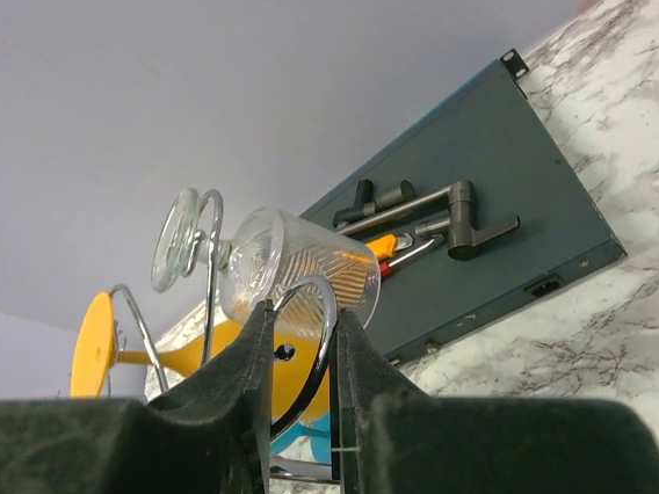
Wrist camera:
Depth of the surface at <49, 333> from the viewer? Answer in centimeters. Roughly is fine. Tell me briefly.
Relative to the camera, the surface at <49, 333> sits at a depth of 95 centimeters.
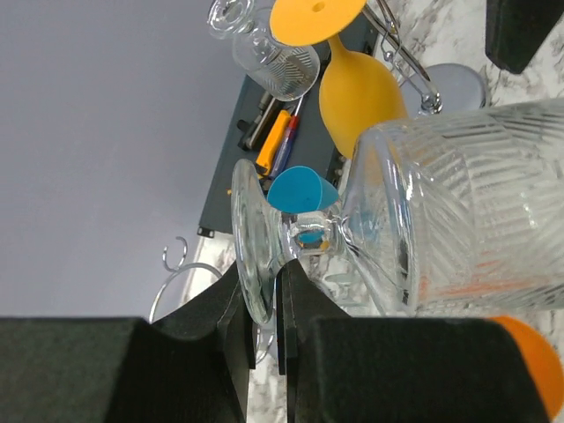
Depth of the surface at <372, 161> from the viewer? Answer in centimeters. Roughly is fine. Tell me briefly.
Relative to the camera, the surface at <372, 161> sits at a depth of 10 centimeters.
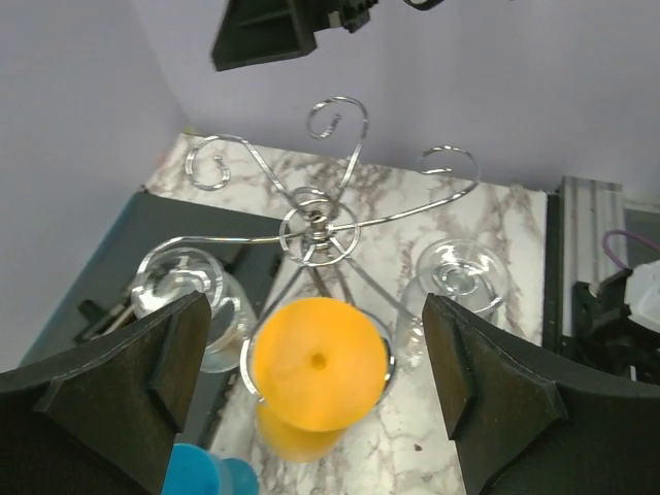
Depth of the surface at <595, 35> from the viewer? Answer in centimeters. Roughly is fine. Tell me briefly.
Relative to the camera, the surface at <595, 35> sits at a depth of 50 centimeters.
